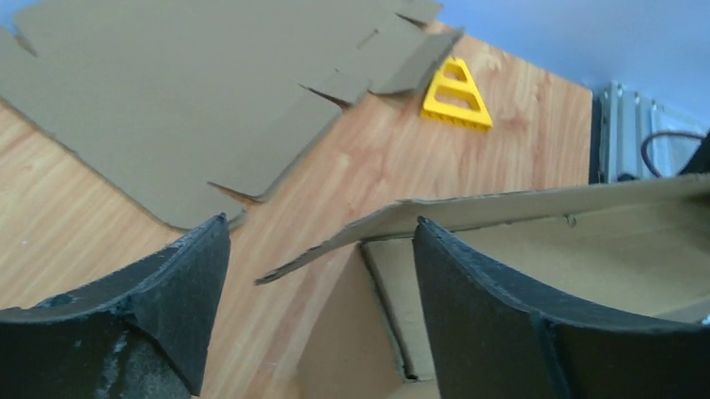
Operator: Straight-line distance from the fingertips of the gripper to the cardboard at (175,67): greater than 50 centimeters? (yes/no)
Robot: no
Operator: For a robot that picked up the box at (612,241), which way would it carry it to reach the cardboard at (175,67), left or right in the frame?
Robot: left
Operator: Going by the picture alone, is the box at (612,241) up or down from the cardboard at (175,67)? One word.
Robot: down
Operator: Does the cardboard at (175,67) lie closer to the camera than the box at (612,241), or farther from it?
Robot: farther
